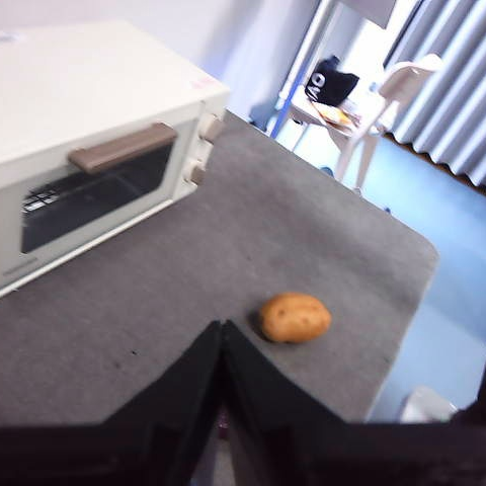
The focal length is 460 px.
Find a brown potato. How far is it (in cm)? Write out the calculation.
Pixel: (293, 318)
Edges: (261, 317), (331, 317)
Span in the image = 331 − 261 = 70 px
True span ≈ 9.1 cm
Distance from the camera = focal length × true span ÷ span in the image = 460 × 9.1 ÷ 70 = 59.8 cm
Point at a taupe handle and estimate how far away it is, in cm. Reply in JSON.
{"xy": [95, 159], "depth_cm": 42.7}
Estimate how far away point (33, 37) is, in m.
0.53
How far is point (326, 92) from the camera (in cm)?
200.1
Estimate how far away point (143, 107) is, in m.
0.50
